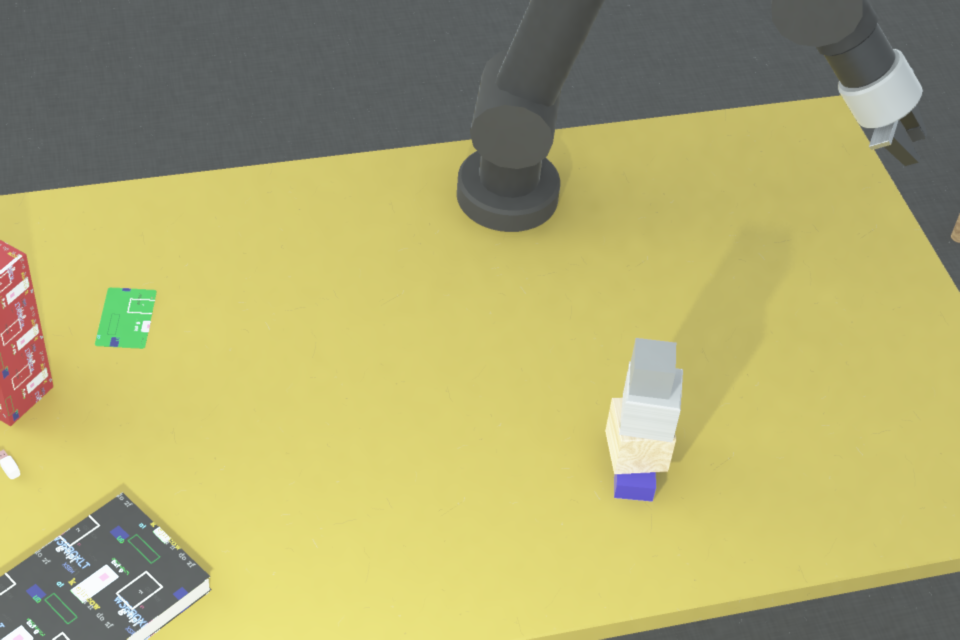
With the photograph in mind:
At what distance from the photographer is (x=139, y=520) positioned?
5.096ft

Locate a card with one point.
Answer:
(126,318)

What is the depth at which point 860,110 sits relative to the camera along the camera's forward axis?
1.73 meters

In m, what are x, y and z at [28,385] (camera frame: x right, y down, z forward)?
(-0.459, 0.067, 1.641)

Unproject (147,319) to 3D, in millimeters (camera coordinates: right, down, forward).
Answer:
(-361, -1, 1755)

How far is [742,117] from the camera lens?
80.62 inches

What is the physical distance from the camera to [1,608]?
1.48 metres

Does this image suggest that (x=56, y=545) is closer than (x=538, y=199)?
Yes

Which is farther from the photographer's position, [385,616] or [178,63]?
[178,63]

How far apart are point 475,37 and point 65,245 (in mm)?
1758

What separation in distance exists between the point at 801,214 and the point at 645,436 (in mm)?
477

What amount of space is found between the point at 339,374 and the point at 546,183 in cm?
35.8

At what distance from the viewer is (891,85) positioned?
170.3cm

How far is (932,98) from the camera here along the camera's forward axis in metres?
3.40

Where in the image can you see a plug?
(9, 465)

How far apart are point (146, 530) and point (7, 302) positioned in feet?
0.84

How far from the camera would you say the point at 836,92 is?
3394mm

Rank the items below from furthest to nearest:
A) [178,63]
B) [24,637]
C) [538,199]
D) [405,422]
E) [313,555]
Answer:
[178,63] → [538,199] → [405,422] → [313,555] → [24,637]

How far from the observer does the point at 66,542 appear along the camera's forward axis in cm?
153.1
